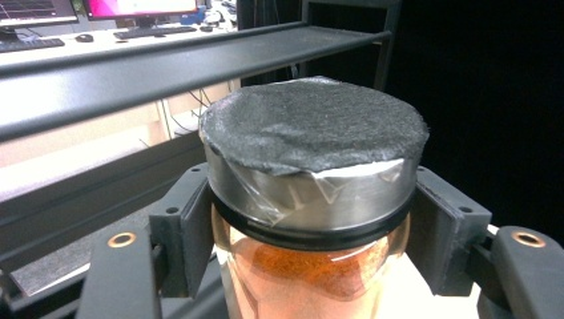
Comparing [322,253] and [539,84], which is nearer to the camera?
[322,253]

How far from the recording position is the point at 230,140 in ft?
0.218

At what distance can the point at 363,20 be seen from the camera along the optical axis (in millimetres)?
1138

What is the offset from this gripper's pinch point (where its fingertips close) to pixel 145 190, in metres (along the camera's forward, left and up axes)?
(0.184, 0.150, -0.024)

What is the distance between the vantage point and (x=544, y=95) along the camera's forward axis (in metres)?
0.826

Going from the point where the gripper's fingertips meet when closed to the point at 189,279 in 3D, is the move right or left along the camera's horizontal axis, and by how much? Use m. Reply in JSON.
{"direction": "left", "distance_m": 0.033}

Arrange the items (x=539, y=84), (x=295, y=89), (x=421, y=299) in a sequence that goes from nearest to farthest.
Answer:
(x=295, y=89), (x=421, y=299), (x=539, y=84)

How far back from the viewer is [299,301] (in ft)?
0.234

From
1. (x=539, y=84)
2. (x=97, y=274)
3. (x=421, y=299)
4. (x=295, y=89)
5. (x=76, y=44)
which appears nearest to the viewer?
(x=97, y=274)

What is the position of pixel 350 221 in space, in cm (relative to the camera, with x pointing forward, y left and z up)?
(6.2, -1.5, -1.3)

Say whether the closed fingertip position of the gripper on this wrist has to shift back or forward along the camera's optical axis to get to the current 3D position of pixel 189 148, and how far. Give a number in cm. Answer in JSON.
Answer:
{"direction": "forward", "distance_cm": 20.2}

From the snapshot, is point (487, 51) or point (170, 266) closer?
point (170, 266)

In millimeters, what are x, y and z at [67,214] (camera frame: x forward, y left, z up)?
(252, 189, -48)

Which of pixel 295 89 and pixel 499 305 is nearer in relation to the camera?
pixel 499 305

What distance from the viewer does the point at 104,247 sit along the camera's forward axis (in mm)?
62

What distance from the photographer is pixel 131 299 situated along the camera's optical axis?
0.050 metres

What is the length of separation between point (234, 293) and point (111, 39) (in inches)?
70.99

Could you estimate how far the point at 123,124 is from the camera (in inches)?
58.74

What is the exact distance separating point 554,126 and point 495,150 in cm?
16.3

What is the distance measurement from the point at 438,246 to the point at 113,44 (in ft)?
5.656

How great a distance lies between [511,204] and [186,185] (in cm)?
123.2

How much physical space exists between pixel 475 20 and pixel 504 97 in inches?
10.16

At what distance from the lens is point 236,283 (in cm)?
8.0

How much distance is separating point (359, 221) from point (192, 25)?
2.032m

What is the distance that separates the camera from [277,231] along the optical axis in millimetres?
63

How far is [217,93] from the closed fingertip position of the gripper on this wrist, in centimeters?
170.0

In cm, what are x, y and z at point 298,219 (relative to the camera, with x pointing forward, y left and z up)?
(6.1, -0.4, -1.3)
